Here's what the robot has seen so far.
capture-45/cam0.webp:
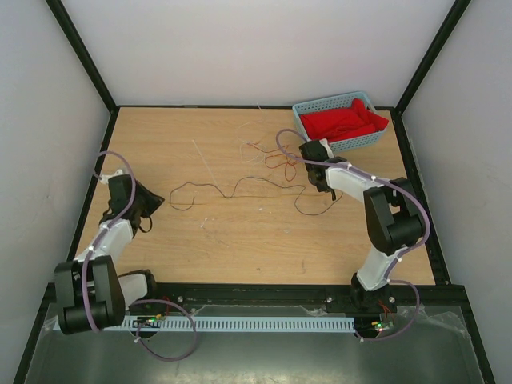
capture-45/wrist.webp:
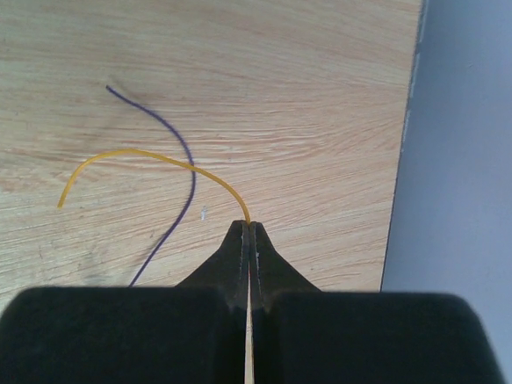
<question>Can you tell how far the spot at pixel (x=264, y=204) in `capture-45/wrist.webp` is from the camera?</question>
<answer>0.260 meters</answer>
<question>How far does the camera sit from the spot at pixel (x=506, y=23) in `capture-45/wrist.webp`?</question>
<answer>0.327 meters</answer>
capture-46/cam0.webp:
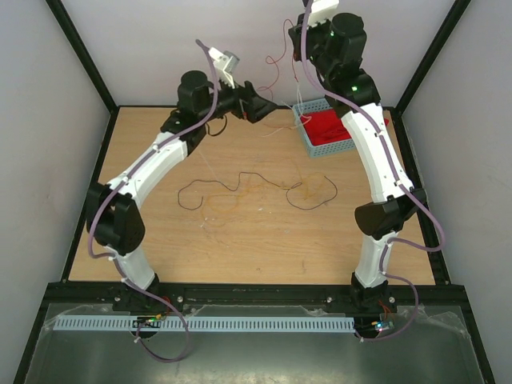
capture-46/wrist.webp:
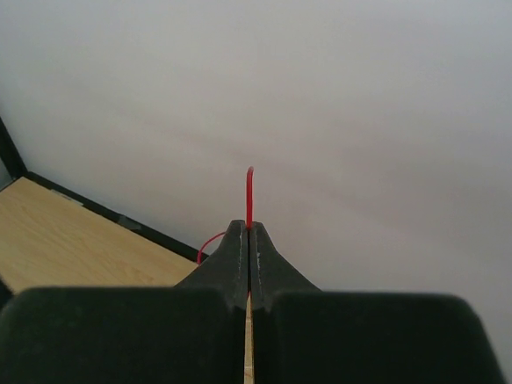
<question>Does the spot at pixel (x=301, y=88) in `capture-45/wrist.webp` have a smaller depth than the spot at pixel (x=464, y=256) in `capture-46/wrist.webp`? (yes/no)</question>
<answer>Yes</answer>
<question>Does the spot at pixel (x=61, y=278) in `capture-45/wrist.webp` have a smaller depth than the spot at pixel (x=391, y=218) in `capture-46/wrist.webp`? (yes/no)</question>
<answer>Yes</answer>
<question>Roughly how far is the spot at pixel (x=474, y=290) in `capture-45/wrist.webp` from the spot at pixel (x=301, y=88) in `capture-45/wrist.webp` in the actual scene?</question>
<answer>0.320 meters</answer>
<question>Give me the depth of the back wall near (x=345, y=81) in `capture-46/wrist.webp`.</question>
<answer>0.359 meters</answer>
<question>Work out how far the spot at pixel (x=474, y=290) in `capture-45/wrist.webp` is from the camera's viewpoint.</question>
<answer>0.393 meters</answer>
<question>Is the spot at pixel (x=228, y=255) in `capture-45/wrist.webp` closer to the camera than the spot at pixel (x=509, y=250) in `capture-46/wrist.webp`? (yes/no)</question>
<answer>Yes</answer>
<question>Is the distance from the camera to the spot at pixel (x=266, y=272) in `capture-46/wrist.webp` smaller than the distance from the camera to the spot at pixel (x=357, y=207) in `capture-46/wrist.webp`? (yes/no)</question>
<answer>Yes</answer>
